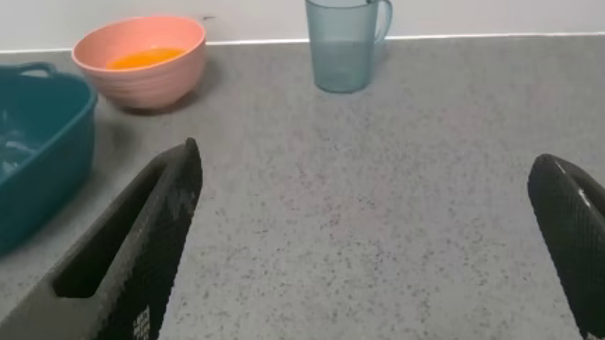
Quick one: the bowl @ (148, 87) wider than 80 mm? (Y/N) Y
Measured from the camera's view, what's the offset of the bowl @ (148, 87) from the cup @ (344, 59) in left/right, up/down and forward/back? Left 211 mm, down 40 mm, back 38 mm
